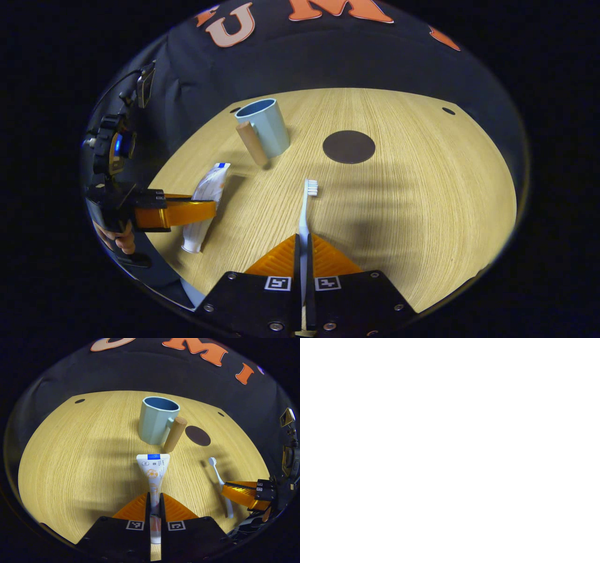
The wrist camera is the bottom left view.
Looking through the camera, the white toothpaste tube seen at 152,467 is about 14.3 cm away.
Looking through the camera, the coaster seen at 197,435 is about 30.6 cm away.
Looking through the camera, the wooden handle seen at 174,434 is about 17.4 cm away.
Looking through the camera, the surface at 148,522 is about 7.1 cm away.
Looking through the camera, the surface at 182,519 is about 7.1 cm away.
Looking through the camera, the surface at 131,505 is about 10.4 cm away.
